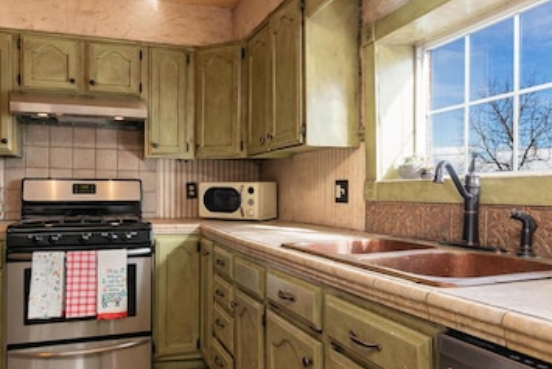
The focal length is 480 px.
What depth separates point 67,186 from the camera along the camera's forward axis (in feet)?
9.88

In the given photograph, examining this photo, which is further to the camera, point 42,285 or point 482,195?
point 42,285

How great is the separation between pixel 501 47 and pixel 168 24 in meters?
2.29

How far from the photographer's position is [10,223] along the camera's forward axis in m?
2.64

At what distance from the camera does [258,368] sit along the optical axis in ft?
6.05

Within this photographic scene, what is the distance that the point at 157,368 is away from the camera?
2743mm

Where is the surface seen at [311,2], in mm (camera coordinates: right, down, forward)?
(149, -789, 2100)

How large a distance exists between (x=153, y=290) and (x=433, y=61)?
75.2 inches

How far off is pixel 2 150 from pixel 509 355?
284cm

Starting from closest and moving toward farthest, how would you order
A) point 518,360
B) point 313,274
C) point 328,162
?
1. point 518,360
2. point 313,274
3. point 328,162

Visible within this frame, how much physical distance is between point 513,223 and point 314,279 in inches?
25.7

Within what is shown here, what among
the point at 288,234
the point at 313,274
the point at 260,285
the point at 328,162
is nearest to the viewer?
the point at 313,274

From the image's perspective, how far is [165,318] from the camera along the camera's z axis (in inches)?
108

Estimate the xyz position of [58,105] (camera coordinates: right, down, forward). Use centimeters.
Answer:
(-127, -46, 270)

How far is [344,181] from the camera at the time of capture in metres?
2.46

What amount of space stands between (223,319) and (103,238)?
80 centimetres

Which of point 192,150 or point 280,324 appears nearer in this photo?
point 280,324

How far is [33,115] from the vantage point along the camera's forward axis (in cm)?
278

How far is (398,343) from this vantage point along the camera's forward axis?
1037mm

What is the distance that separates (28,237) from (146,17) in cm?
174

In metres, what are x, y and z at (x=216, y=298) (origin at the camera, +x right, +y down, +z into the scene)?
(-0.32, 0.60, 2.49)

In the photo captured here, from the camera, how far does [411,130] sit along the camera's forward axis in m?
2.24

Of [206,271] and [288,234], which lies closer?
[288,234]
